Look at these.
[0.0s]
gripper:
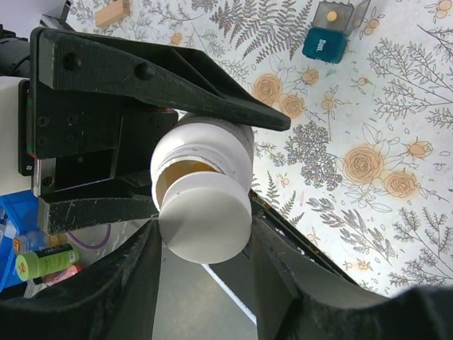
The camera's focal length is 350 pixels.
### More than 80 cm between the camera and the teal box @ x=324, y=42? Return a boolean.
false

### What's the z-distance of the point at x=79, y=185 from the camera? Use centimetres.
19.6 cm

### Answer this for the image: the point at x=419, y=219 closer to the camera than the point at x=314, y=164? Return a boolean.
true

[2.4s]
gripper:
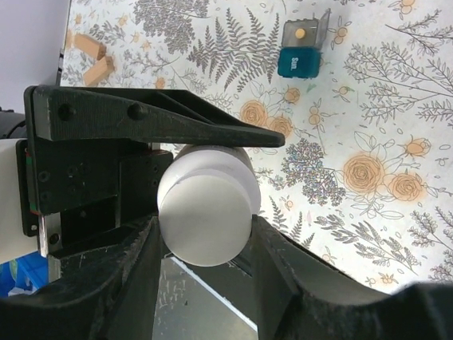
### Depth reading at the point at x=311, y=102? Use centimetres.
38.8 cm

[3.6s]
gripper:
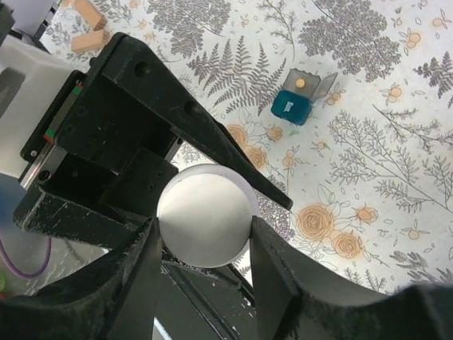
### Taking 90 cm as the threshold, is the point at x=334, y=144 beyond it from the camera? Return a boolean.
false

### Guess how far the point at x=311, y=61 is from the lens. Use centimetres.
42.1 cm

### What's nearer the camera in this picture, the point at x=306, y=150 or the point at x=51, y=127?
the point at x=51, y=127

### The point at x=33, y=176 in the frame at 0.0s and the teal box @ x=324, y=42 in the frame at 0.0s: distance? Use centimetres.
31.5 cm

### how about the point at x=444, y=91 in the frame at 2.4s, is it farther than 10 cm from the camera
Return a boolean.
true

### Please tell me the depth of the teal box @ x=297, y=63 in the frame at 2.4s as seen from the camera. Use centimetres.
36.8 cm

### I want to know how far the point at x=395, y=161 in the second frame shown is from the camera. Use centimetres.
34.3 cm

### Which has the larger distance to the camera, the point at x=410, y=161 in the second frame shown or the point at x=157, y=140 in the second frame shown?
the point at x=410, y=161 in the second frame shown

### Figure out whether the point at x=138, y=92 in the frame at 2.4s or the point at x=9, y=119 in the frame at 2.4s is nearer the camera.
the point at x=138, y=92 in the frame at 2.4s

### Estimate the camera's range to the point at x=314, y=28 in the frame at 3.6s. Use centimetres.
42.5 cm

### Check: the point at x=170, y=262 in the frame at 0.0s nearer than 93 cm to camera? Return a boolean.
true

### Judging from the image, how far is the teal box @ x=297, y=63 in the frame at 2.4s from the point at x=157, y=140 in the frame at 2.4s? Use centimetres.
24.4 cm

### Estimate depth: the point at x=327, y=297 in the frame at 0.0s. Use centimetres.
6.3 cm

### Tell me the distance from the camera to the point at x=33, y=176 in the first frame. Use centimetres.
17.7 cm

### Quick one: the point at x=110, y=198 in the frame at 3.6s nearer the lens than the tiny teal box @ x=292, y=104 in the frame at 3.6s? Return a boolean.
true

